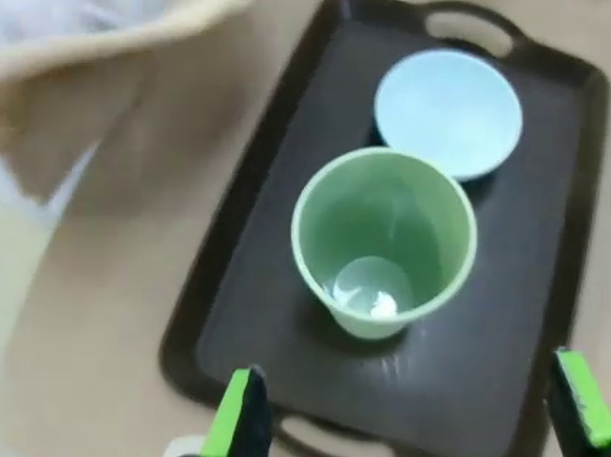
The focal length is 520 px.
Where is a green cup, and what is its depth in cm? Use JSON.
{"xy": [385, 232], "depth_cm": 34.5}
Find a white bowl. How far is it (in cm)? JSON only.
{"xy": [448, 111], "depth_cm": 39.6}
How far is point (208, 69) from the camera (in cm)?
45.0
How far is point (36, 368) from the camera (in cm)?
34.8
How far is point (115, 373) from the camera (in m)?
0.355
